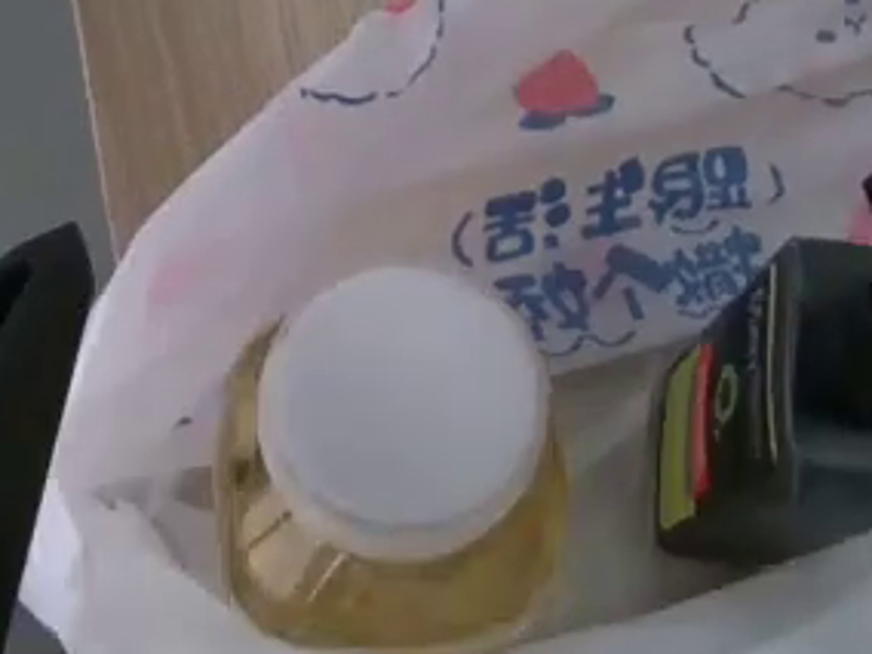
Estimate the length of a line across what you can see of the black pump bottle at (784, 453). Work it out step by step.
Real size ≈ 6.1 cm
Opposite edges: (736, 300), (816, 551)
Apparent size = sqrt((816 - 736)^2 + (551 - 300)^2) = 263 px
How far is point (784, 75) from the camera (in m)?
0.303
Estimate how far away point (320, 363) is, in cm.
13.1
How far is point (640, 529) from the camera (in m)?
0.289
